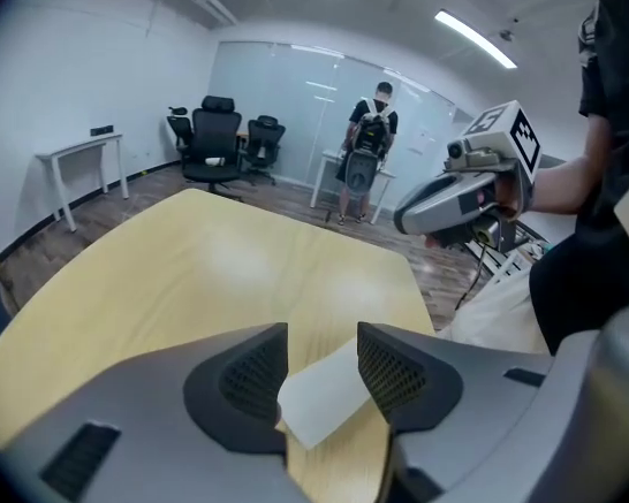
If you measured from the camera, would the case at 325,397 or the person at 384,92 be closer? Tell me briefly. Should be the case.
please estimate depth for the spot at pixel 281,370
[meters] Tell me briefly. 0.09 meters.
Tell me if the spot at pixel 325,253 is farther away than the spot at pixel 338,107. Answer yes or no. No
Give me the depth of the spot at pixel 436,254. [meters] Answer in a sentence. I'd say 2.20 meters.
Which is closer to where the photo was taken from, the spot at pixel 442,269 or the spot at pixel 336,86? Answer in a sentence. That's the spot at pixel 442,269.
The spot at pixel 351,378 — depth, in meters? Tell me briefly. Around 0.17 meters.
